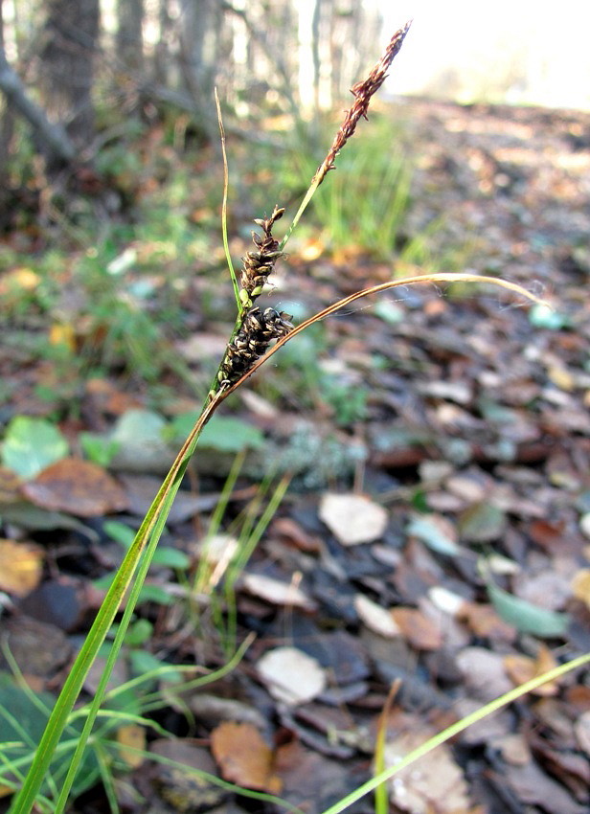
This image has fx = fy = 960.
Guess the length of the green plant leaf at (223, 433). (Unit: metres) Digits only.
0.046
